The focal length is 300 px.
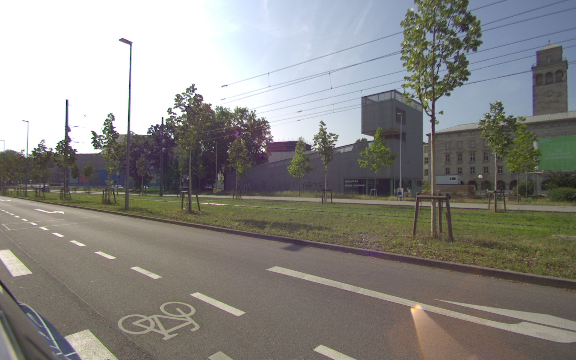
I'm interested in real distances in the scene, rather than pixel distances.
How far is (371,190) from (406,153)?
9.82 metres

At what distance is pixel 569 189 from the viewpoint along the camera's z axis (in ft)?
113

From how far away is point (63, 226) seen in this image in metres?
10.7

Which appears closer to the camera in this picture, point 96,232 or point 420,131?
point 96,232

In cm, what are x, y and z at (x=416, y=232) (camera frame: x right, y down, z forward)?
(339, 131, 760)

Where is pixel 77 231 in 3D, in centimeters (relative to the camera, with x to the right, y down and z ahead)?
(-668, 164, 972)

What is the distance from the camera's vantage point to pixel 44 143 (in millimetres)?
32975

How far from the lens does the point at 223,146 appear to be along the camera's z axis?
61.6 m

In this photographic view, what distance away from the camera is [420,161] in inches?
1697

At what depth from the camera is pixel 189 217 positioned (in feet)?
38.3

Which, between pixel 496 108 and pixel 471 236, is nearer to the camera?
pixel 471 236

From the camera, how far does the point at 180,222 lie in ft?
35.3

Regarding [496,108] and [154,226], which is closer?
[154,226]

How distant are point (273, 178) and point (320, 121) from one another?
32.2m

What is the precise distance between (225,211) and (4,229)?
796 centimetres

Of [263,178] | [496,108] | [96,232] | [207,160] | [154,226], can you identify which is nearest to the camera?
[96,232]

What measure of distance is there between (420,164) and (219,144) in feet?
127

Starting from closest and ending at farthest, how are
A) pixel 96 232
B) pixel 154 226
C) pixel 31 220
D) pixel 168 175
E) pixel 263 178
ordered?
pixel 96 232
pixel 154 226
pixel 31 220
pixel 263 178
pixel 168 175

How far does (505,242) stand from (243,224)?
22.6 ft

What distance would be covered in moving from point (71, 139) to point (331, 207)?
88.7ft

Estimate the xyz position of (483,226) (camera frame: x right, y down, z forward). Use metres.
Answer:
(5.64, 1.30, 8.46)

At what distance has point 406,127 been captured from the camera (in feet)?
131

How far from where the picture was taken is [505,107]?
49.5 ft
